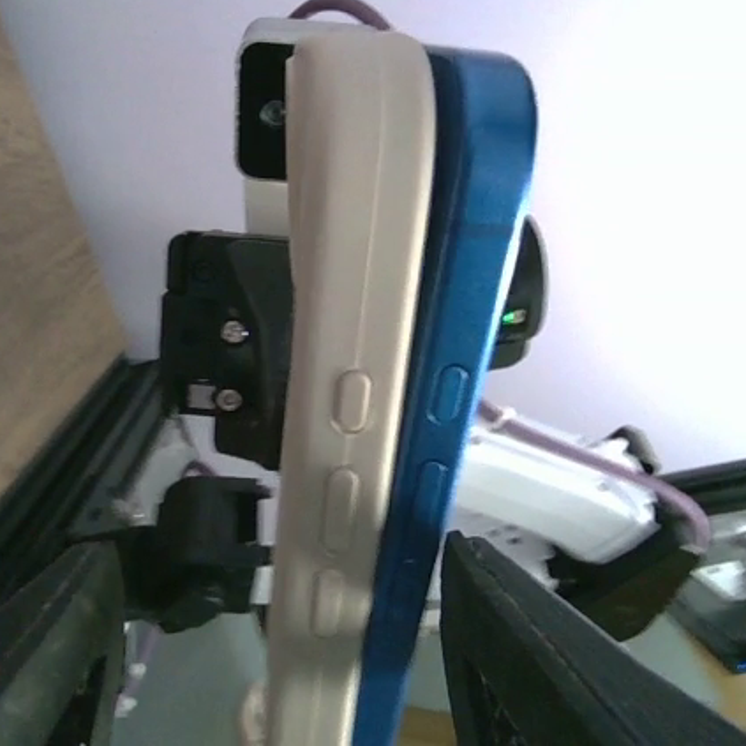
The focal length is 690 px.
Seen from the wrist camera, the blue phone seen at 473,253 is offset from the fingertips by 19 mm to the right.
